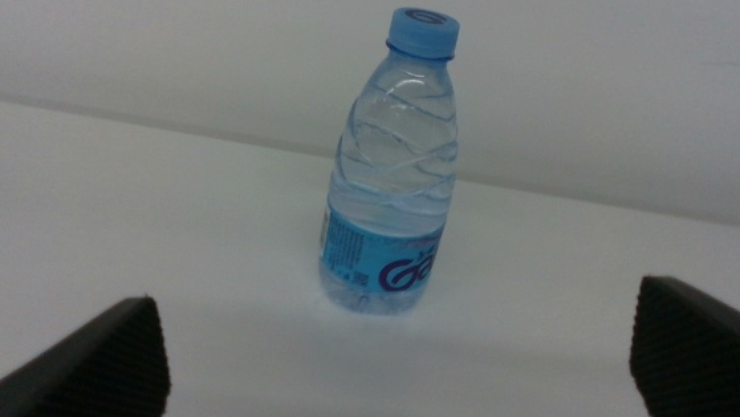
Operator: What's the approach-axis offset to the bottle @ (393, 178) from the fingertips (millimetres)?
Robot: Around 170 mm forward.
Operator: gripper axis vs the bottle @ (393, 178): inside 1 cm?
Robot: No
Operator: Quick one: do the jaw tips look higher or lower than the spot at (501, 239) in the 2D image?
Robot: The jaw tips are lower in the 2D image.
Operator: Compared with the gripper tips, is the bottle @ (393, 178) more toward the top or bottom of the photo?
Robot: The bottle @ (393, 178) is closer to the top edge than the gripper tips.
